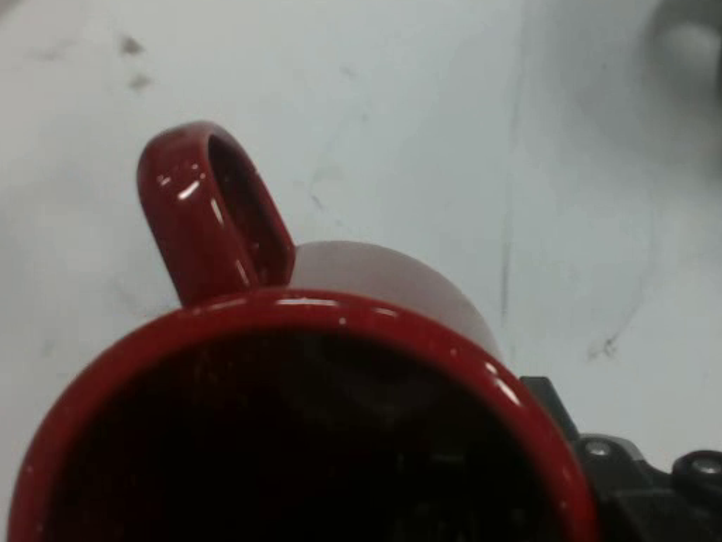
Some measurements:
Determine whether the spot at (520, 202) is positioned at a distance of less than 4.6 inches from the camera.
No.
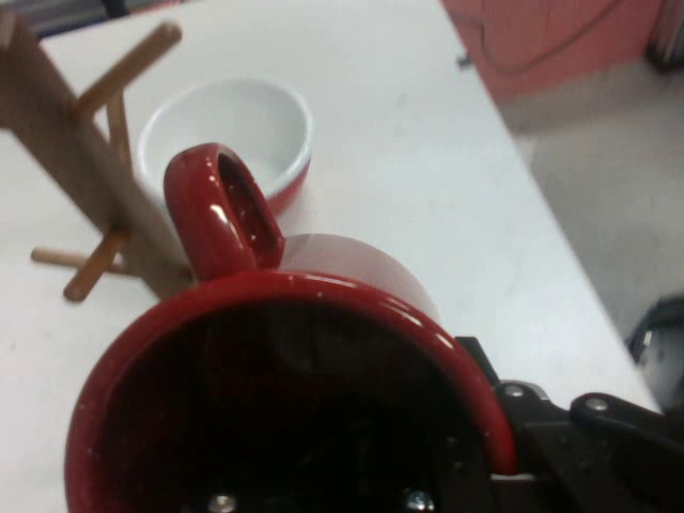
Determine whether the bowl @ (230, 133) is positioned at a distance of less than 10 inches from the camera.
No.
